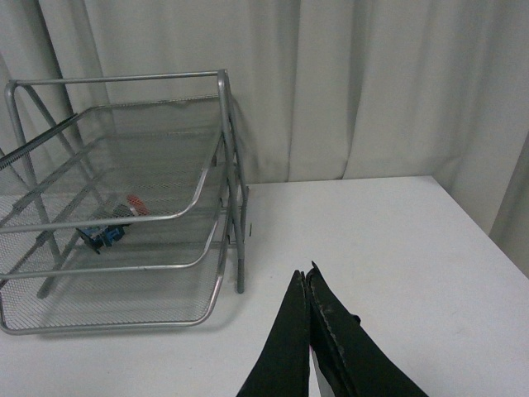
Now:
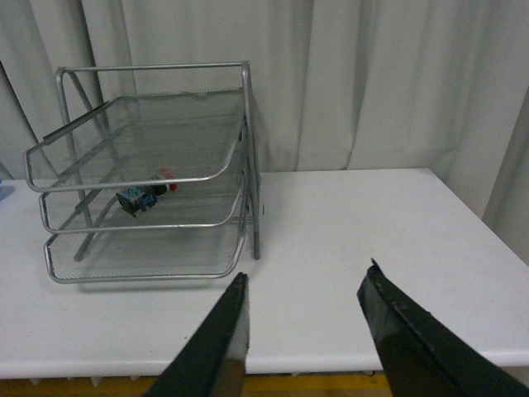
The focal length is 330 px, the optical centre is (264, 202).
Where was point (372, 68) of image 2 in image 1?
[369, 70]
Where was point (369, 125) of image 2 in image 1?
[366, 132]
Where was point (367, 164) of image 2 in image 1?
[365, 173]
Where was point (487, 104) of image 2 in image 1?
[497, 108]
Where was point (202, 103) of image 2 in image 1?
[181, 113]
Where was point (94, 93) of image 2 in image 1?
[61, 103]
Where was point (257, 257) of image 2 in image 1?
[241, 291]
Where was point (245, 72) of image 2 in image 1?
[221, 82]
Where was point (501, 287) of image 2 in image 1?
[517, 326]
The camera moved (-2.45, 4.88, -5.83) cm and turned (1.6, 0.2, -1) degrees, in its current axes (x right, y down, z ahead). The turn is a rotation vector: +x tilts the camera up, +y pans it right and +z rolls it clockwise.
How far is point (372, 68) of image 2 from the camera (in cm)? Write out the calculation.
Match in image 1: (369, 70)
Lens distortion: small
Corrected for the turn = (369, 70) rotated by (-1.6, -0.2, 1) degrees = (369, 83)
Disparity in y = 83 - 68 = 15 px
Pixels from centre = 83 - 202 = -119 px
Depth = (focal length × move down - pixels from centre × move ahead) / disparity = (330 × 4.88 - (-119) × (-5.83)) / 15 = (1610.4 - 693.77) / 15 = 916.63 / 15 = 61.1 cm
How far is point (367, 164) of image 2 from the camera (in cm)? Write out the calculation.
Match in image 1: (365, 173)
Lens distortion: small
Corrected for the turn = (365, 173) rotated by (-1.6, -0.2, 1) degrees = (364, 184)
Disparity in y = 184 - 164 = 20 px
Pixels from centre = 184 - 202 = -18 px
Depth = (focal length × move down - pixels from centre × move ahead) / disparity = (330 × 4.88 - (-18) × (-5.83)) / 20 = (1610.4 - 104.94) / 20 = 1505.46 / 20 = 75.3 cm
